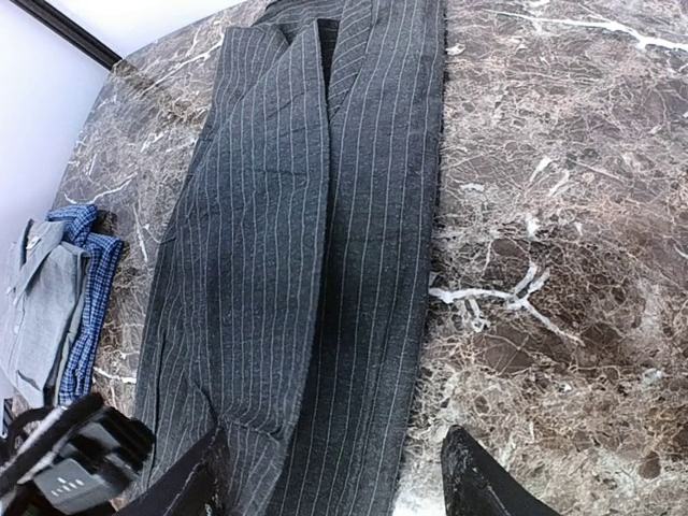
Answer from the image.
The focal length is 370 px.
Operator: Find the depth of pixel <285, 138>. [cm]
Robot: 27.0
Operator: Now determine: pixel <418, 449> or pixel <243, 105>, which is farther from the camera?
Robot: pixel <243, 105>
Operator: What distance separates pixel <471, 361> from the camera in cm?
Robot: 20.1
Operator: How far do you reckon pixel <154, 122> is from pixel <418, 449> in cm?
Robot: 46.8
